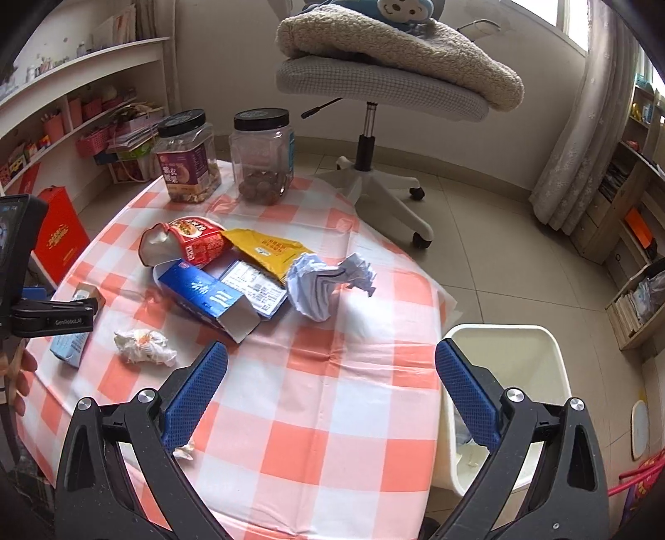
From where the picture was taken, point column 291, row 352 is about 26.2 centimetres away.
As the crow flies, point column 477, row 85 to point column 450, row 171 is 87.5 centimetres.
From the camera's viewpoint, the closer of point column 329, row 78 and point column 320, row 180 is point column 329, row 78.
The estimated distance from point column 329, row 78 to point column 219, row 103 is 104.9 centimetres.
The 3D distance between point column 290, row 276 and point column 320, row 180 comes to 33.8 centimetres.
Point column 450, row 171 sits 117.1 centimetres from the camera.
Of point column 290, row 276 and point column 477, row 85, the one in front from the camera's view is point column 290, row 276.
